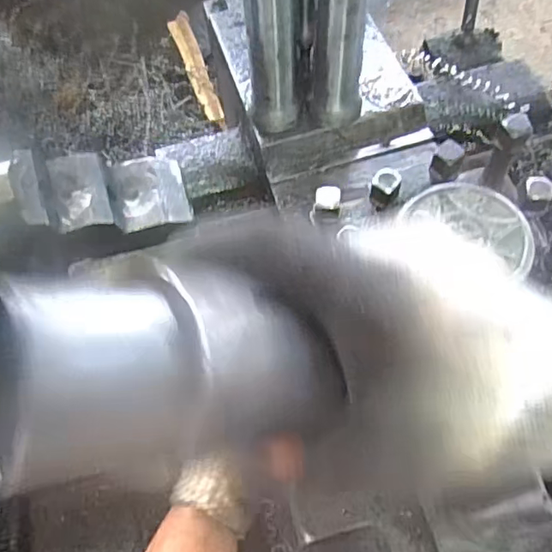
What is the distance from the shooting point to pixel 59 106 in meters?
1.647

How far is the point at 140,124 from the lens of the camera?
5.186 feet

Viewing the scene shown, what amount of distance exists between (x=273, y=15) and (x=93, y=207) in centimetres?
24.2

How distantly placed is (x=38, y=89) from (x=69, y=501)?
118.9 cm

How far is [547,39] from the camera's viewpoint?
1849mm

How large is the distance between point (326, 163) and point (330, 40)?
12.5 centimetres

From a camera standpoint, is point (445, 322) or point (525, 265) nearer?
point (445, 322)

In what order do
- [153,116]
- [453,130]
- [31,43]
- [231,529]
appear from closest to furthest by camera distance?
[231,529]
[453,130]
[153,116]
[31,43]

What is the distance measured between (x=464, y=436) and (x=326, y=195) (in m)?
0.238

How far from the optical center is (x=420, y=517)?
1.514 ft

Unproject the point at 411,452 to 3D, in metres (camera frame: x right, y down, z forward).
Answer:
(0.043, 0.056, 0.178)

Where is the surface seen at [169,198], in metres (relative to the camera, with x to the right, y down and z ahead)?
(-0.084, -0.061, 0.432)

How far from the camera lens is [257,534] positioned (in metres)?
0.474

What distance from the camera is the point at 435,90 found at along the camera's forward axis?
2.225 ft

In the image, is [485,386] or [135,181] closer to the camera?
[485,386]

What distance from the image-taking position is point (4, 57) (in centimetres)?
130.7

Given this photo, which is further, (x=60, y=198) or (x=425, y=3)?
(x=425, y=3)

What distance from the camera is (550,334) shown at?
0.598ft

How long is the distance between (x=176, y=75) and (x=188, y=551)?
5.509 feet

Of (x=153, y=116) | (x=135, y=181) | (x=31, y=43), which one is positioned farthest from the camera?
(x=31, y=43)

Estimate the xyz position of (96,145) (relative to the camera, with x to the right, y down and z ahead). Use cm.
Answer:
(-51.2, -37.2, 156.7)

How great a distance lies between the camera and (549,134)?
0.651 m

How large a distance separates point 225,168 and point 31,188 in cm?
28.8
